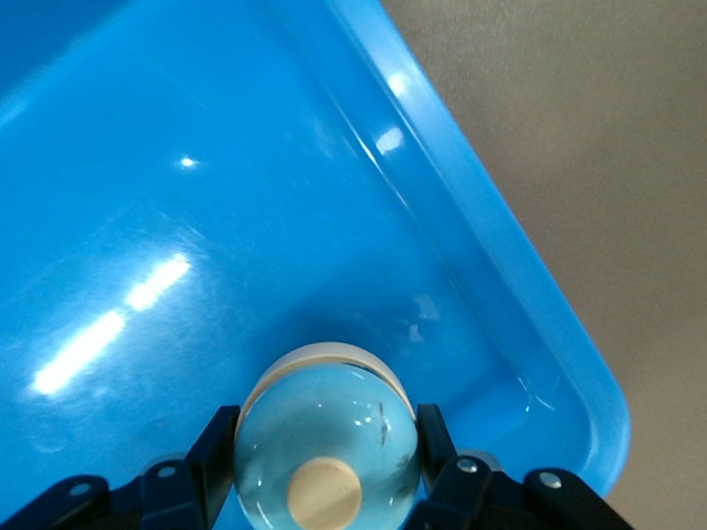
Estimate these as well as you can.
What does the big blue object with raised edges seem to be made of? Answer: It seems to be made of shiny plastic.
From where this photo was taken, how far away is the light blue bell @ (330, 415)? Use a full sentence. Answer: The estimated depth of the light blue bell @ (330, 415) from the camera is 124 millimetres.
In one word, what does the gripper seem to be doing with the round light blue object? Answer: Grasping
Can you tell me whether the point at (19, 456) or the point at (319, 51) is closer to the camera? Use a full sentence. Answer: Of the point at (19, 456) and the point at (319, 51), the shallower in depth is the point at (319, 51).
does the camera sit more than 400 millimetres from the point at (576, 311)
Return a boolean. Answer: False
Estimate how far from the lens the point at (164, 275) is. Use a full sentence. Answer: The estimated depth of the point at (164, 275) from the camera is 166 millimetres.
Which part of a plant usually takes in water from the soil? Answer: The roots
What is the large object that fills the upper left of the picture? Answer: A blue tray
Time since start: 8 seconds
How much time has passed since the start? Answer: 8 seconds
